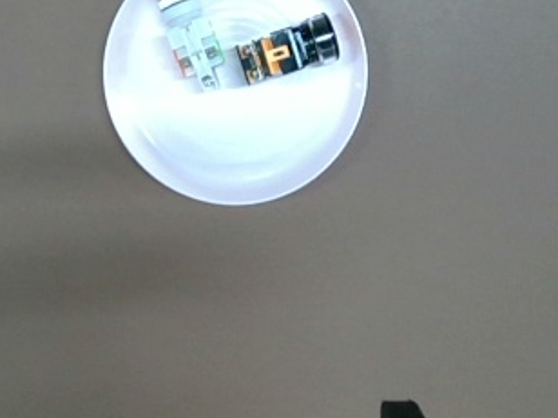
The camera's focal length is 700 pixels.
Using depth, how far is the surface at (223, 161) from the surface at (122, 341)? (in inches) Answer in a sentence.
I get 6.4 inches.
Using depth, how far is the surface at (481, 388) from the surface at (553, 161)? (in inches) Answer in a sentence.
I get 7.1 inches.
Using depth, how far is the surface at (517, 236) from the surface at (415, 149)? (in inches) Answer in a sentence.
I get 4.0 inches.
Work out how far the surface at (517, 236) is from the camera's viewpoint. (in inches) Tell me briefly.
21.2 inches, roughly.
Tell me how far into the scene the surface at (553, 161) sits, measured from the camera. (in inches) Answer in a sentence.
I'd say 20.8 inches.
